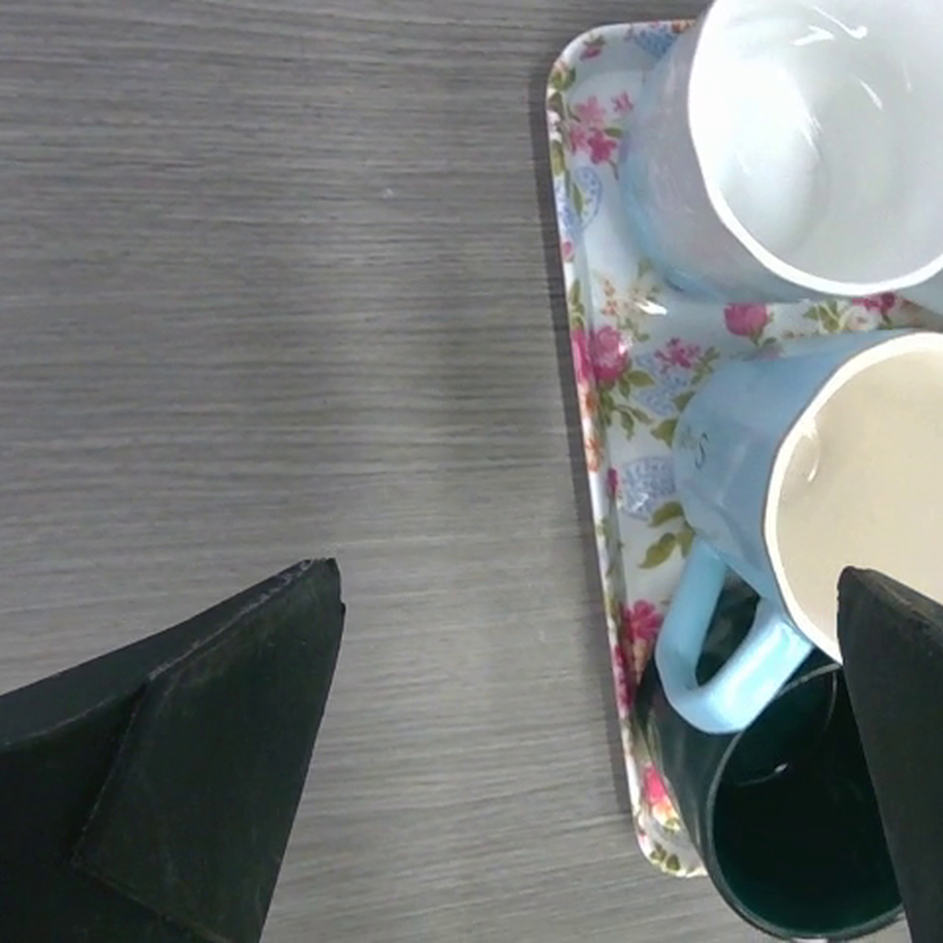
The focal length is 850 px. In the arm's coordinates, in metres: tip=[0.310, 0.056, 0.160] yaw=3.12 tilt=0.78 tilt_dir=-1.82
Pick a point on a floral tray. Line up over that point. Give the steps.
Floral tray: at (655, 338)
Going straight down, the gripper lands at: (499, 480)
Error right in the image ≈ 0.054 m
Error up in the image ≈ 0.048 m
Image right, in the arm's axes = (cos(yaw), sin(yaw)) = (cos(3.12), sin(3.12)) = (-1.000, 0.022)
Image up, in the arm's axes = (-sin(yaw), cos(yaw)) = (-0.022, -1.000)
Move = error right × image right + error up × image up = 0.054 × (-1.000, 0.022) + 0.048 × (-0.022, -1.000) = (-0.055, -0.047) m
New position = tip + move = (0.310, 0.056) + (-0.055, -0.047) = (0.255, 0.009) m
Length of the move = √((-0.055)² + (-0.047)²) = 0.072 m
Lined up to begin with (within 0.02 m)? 0.072 ≥ 0.02, so no
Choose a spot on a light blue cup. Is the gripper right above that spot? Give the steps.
Light blue cup: at (869, 450)
Going straight down, the gripper lands at: (499, 480)
Error right in the image ≈ 0.108 m
Error up in the image ≈ 0.013 m
Image right, in the arm's axes = (cos(yaw), sin(yaw)) = (cos(3.12), sin(3.12)) = (-1.000, 0.022)
Image up, in the arm's axes = (-sin(yaw), cos(yaw)) = (-0.022, -1.000)
Move = error right × image right + error up × image up = 0.108 × (-1.000, 0.022) + 0.013 × (-0.022, -1.000) = (-0.108, -0.011) m
New position = tip + move = (0.310, 0.056) + (-0.108, -0.011) = (0.202, 0.045) m
Length of the move = √((-0.108)² + (-0.011)²) = 0.109 m
Lined up (within 0.02 m)? 0.109 ≥ 0.02, so no
